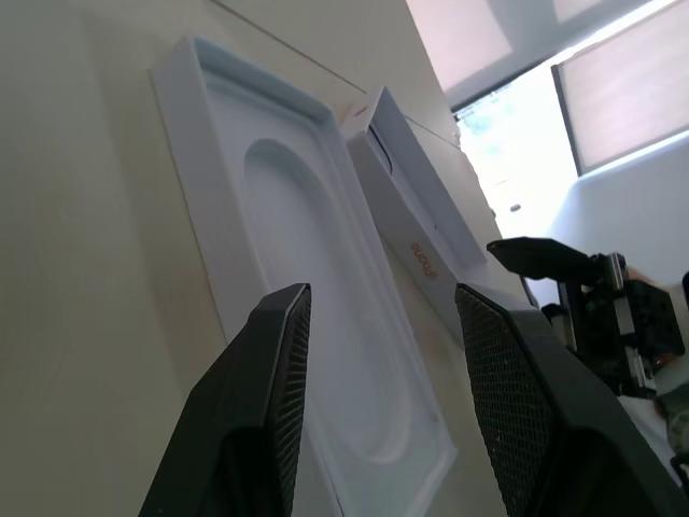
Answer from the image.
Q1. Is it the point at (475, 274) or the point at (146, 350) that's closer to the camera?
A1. The closer one is the point at (146, 350).

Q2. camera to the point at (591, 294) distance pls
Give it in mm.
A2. Its depth is about 242 mm.

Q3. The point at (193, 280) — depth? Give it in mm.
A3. Maybe 134 mm.

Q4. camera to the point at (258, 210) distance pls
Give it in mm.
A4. Somewhere near 171 mm.

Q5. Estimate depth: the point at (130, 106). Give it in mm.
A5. 138 mm.

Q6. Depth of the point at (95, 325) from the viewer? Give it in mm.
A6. Estimated at 103 mm.

